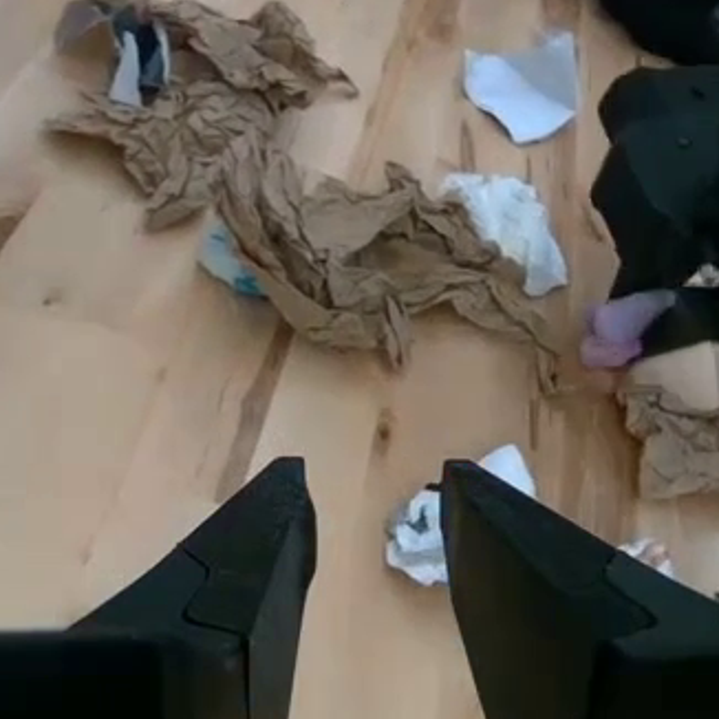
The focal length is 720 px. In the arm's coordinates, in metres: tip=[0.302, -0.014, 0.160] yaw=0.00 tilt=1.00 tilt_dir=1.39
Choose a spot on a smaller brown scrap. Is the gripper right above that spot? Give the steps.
Smaller brown scrap: at (709, 446)
Going straight down, the gripper lands at: (213, 709)
Gap right in the image ≈ 0.221 m
Gap up in the image ≈ 0.122 m
Image right, in the arm's axes = (cos(yaw), sin(yaw)) = (cos(0.00), sin(0.00)) = (1.000, 0.000)
Image up, in the arm's axes = (-sin(yaw), cos(yaw)) = (0.000, 1.000)
Move = gap right * image right + gap up * image up = 0.221 * (1.000, 0.000) + 0.122 * (0.000, 1.000) = (0.221, 0.122) m
Target = tip + move = (0.302, -0.014) + (0.221, 0.122) = (0.523, 0.108) m
Distance to move = sqrt(0.221^2 + 0.122^2) = 0.252 m
Lined up (within 0.02 m)? 0.252 >= 0.02, so no
